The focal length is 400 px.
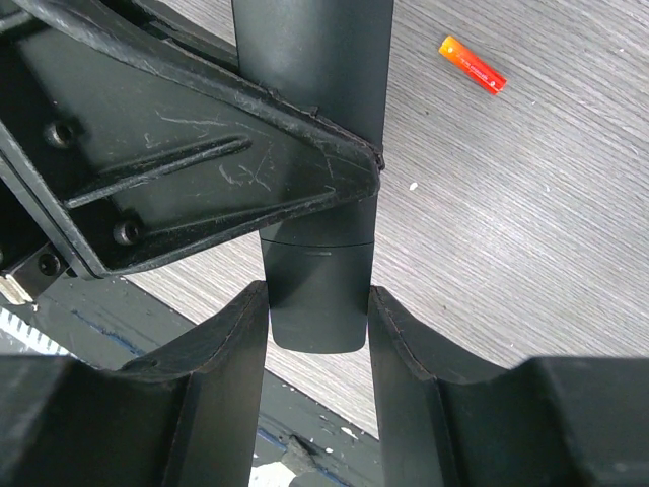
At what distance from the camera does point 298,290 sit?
14.0 centimetres

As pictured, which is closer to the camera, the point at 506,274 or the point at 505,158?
the point at 505,158

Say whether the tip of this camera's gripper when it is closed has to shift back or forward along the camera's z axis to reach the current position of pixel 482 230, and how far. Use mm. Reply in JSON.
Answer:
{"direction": "forward", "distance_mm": 109}

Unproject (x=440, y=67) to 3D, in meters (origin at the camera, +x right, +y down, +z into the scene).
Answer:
(0.068, -0.104, 0.234)

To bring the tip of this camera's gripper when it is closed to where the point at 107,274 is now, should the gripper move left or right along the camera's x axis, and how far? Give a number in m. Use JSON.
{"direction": "left", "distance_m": 0.057}

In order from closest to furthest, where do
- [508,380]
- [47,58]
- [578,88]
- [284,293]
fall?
1. [508,380]
2. [47,58]
3. [284,293]
4. [578,88]

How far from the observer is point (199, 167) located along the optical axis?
0.104m

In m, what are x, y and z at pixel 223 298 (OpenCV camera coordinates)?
(-0.081, 0.044, 0.315)

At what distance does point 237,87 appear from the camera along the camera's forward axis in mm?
93

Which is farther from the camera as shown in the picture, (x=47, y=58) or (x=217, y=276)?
(x=217, y=276)

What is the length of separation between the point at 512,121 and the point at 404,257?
0.353 ft

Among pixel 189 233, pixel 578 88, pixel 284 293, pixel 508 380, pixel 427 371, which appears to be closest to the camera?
pixel 508 380

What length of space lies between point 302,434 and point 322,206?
292 mm

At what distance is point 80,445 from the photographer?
0.119 ft

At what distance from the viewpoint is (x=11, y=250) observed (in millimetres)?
99

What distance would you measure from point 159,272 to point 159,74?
0.259 m

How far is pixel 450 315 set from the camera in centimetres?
28.1

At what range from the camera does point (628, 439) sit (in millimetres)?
30

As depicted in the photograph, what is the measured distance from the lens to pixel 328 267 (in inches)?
5.27

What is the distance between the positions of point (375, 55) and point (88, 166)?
0.080 metres

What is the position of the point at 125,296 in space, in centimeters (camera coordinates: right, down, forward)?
(-16.9, 4.5, 33.3)

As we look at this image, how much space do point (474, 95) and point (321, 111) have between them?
16.9 cm

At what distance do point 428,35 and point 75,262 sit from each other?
218mm

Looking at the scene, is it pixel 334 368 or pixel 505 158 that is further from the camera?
pixel 334 368

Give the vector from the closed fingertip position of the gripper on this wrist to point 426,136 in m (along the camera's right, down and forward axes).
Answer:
(0.065, -0.085, 0.098)

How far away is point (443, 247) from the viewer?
0.875 feet

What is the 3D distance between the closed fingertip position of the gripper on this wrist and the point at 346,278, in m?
0.016
